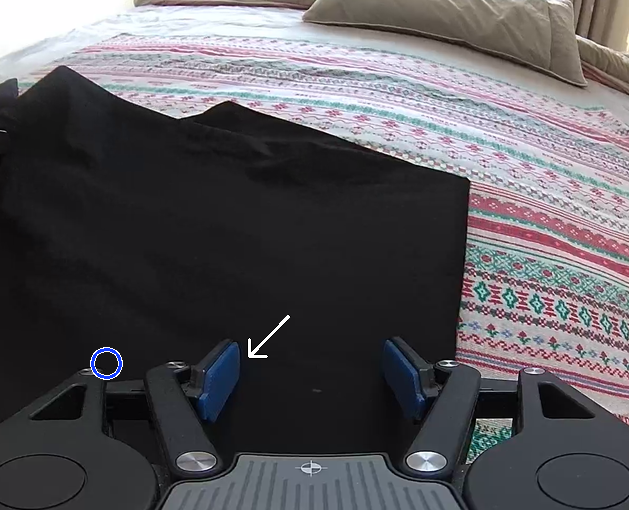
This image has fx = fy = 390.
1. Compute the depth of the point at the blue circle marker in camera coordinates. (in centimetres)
~13.9 centimetres.
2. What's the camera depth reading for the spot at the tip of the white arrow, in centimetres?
~15.0 centimetres.
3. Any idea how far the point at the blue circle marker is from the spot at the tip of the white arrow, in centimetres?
~6.0 centimetres.
